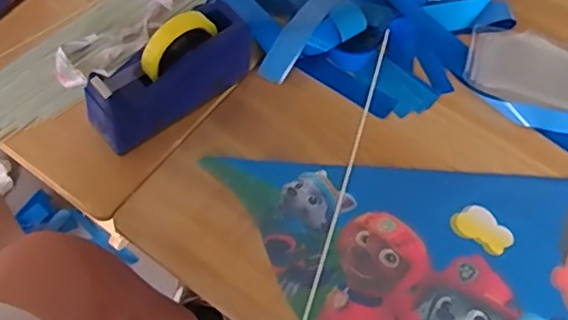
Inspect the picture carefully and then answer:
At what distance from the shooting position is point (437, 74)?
2.676 ft

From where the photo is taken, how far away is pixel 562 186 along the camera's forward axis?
2.448 ft

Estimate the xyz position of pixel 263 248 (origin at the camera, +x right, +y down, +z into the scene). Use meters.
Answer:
(-0.023, 0.097, 0.660)

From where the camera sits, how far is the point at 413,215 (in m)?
0.70

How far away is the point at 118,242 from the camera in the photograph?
112.6 cm

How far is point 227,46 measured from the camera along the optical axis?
0.69m

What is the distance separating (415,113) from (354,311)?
277 millimetres

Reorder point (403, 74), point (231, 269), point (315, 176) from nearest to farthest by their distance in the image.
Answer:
point (231, 269)
point (315, 176)
point (403, 74)

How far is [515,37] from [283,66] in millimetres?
344

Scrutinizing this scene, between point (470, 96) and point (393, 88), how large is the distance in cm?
10.7

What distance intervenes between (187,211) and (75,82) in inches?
8.71

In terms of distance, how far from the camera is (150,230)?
65.8 cm

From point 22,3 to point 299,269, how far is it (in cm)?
52.4

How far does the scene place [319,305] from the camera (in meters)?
0.64

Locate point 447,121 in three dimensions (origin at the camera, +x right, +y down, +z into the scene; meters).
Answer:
(0.213, -0.051, 0.791)

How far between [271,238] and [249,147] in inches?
5.63

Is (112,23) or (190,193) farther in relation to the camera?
(112,23)

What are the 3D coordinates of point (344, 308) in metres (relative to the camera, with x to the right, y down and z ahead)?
(0.062, 0.154, 0.638)

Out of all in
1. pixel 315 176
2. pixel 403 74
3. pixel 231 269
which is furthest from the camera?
pixel 403 74

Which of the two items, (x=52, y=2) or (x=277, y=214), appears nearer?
(x=277, y=214)

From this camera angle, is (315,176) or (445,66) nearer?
(315,176)

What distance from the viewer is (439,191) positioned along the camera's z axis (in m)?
0.72

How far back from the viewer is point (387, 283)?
65.9 cm
